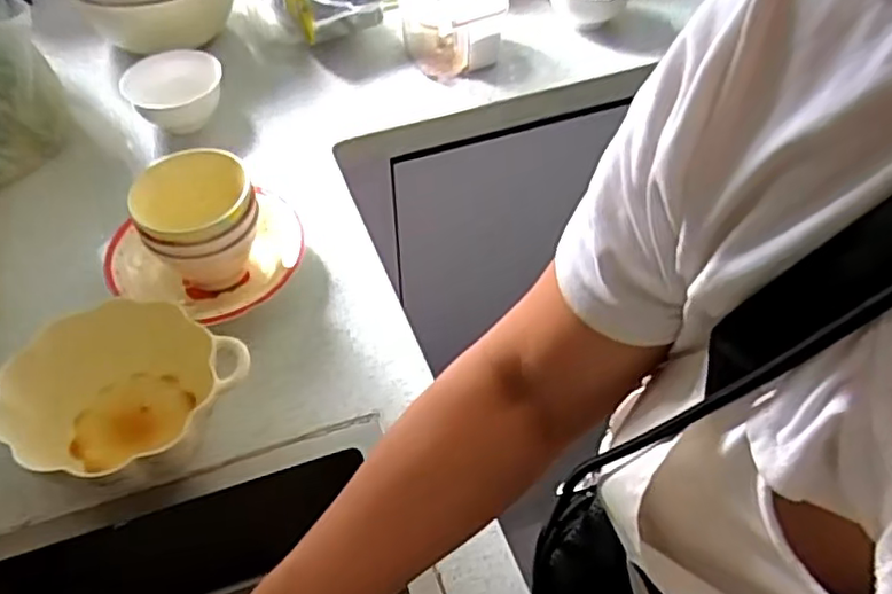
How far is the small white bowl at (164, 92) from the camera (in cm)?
97.7
